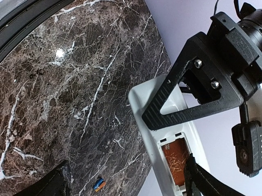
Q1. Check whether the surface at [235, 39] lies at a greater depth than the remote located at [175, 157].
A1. No

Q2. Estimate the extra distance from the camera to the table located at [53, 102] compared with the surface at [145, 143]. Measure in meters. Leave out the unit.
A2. 0.134

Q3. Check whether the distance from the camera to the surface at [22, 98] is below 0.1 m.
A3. No

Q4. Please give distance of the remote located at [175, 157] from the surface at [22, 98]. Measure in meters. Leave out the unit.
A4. 0.251

